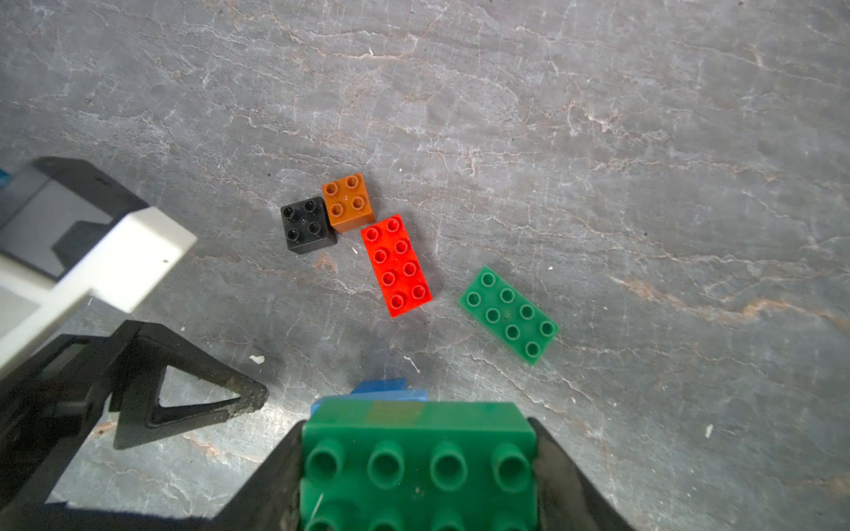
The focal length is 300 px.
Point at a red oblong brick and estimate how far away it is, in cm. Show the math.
Pixel: (396, 265)
Edges: (379, 221), (412, 309)
Span in pixels = sqrt((412 - 379)**2 + (309 - 221)**2) = 94 px
True span ~ 6.3 cm
Depth = focal length * true span / span in pixels = 300 * 6.3 / 94 = 20.1 cm
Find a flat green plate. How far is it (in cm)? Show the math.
Pixel: (508, 315)
Edges: (494, 333), (524, 297)
Span in pixels = sqrt((524 - 494)**2 + (333 - 297)**2) = 47 px
True span ~ 3.1 cm
Depth = focal length * true span / span in pixels = 300 * 3.1 / 47 = 19.8 cm
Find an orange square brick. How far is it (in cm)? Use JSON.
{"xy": [348, 202], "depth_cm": 22.0}
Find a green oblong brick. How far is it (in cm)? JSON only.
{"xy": [418, 459], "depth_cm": 8.0}
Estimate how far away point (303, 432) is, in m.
0.082
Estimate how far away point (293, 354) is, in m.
0.223
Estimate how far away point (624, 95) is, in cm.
24.4
